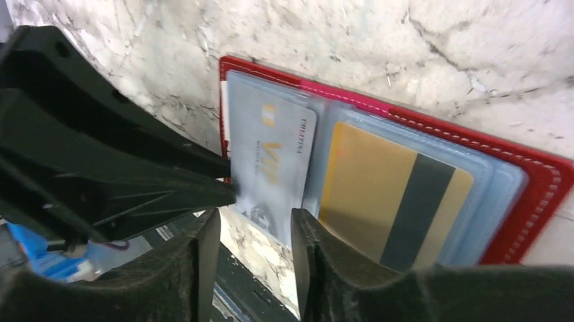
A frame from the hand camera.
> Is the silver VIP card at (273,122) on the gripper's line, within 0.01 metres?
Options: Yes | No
No
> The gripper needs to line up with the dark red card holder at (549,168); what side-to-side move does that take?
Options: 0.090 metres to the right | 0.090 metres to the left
0.090 metres to the right
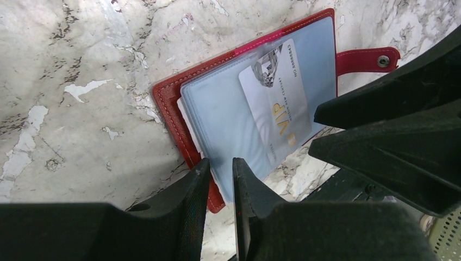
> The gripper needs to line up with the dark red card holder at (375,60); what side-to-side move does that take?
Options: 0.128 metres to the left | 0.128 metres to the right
0.128 metres to the right
